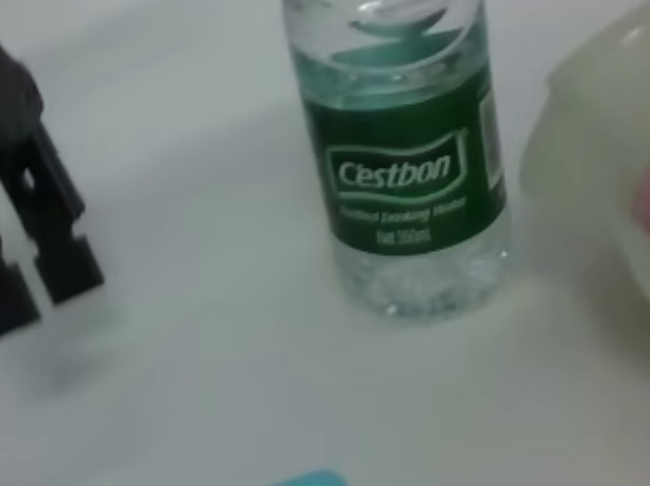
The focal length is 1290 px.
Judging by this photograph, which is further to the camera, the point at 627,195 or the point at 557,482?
the point at 627,195

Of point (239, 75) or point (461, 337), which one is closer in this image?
point (461, 337)

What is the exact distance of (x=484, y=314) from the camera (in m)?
0.424

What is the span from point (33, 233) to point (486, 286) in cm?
14.9

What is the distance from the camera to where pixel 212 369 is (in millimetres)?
425

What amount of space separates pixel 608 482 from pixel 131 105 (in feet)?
1.059

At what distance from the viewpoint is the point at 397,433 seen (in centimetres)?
38.4

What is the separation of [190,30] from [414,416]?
1.079 feet

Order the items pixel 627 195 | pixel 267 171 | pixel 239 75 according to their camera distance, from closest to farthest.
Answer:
pixel 627 195
pixel 267 171
pixel 239 75

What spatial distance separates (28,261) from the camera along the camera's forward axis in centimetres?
50.3

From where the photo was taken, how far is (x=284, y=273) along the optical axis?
1.522 ft

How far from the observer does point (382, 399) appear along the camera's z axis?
15.67 inches

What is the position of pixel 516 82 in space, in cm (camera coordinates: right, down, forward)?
(8.0, -6.7, 54.8)

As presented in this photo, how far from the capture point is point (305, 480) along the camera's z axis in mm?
366

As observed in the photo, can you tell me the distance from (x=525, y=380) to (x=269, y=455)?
0.264 feet

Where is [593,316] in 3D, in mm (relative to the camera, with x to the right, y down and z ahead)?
(84, 23, 413)

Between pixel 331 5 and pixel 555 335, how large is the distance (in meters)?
0.126

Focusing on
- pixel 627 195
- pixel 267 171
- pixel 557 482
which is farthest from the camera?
pixel 267 171

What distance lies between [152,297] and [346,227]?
92mm

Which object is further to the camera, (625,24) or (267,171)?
(267,171)

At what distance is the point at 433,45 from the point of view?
1.219 feet

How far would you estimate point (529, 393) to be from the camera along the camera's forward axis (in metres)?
0.389

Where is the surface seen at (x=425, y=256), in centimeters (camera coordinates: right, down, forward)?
(3.1, 0.4, 40.8)
